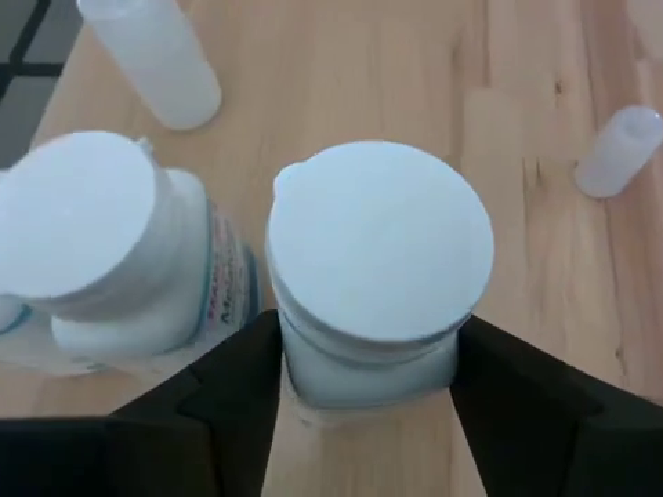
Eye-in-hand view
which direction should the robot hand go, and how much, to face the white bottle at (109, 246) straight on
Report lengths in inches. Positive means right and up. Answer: -2.0, 1.1
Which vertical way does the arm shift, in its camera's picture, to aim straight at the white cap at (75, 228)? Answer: up
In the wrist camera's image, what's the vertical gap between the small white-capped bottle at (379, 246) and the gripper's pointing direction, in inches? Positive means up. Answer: 1.2
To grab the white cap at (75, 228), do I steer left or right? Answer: left
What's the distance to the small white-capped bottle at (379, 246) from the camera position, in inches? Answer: 3.0
